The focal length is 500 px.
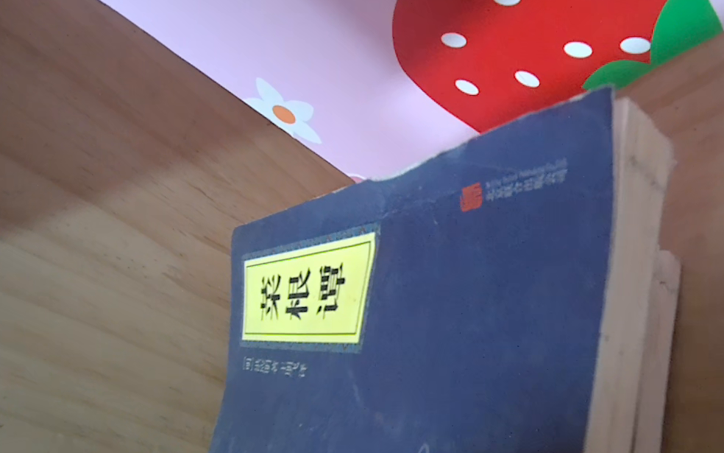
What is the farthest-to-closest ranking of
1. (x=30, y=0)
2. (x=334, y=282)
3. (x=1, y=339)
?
(x=30, y=0), (x=1, y=339), (x=334, y=282)

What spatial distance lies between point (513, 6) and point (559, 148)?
8.17 inches

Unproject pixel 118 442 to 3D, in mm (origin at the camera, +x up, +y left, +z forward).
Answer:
(-80, 92, 218)

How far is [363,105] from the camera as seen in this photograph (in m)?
0.383

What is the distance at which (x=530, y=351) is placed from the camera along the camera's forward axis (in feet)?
0.267

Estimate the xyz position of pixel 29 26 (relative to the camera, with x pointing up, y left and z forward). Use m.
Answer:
(0.072, 0.127, 0.248)

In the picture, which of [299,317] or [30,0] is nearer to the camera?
[299,317]

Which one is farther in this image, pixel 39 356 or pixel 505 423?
pixel 39 356

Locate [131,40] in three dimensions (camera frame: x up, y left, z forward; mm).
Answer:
(76, 98, 267)

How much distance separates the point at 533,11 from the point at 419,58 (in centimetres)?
8.3

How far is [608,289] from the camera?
7.2 centimetres

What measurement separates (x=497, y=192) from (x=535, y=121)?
0.015 meters

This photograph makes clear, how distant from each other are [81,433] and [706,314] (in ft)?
0.731

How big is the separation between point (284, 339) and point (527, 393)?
0.348ft

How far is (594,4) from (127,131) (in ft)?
0.744

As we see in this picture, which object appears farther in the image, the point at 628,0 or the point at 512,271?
the point at 628,0

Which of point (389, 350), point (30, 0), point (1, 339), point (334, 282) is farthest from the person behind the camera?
point (30, 0)

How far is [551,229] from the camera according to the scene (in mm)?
85

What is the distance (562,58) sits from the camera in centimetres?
27.5

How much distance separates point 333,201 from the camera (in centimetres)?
16.7

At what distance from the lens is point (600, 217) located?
0.076 m

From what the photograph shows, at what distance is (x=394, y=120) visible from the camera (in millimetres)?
381

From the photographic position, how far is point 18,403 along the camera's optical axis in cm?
20.9
